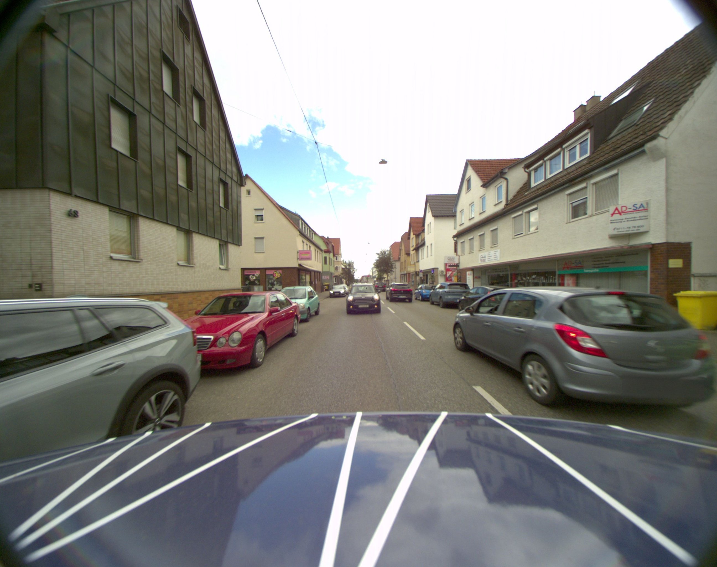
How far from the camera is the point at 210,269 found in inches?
419

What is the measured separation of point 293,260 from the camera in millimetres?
24690

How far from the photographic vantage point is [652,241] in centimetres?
803

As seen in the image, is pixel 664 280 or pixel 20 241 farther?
pixel 664 280

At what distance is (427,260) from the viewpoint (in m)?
35.6

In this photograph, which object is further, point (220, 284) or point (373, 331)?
point (220, 284)

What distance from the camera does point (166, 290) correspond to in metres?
8.24

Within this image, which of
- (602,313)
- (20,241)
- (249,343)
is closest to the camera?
(602,313)

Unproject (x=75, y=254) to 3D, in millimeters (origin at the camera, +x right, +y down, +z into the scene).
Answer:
(-6389, -702, 5654)

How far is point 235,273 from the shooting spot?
42.2 ft

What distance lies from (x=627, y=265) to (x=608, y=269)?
75 centimetres

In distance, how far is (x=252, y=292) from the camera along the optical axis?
1507cm

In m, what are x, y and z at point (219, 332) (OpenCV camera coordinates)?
(-2.55, 0.84, 4.57)

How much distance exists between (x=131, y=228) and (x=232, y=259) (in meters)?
5.32

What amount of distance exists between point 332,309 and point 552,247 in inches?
487

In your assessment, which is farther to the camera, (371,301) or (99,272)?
(371,301)

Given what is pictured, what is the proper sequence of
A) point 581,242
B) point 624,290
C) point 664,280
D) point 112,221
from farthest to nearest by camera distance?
1. point 581,242
2. point 624,290
3. point 664,280
4. point 112,221

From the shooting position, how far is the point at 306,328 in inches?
383

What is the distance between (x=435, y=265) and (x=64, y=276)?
30825 mm

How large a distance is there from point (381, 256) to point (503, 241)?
1483 inches

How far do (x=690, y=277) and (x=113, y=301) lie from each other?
16.5 metres

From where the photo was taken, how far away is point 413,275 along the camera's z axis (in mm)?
47780

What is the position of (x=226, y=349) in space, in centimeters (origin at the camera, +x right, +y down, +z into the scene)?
(-221, 104, 417)
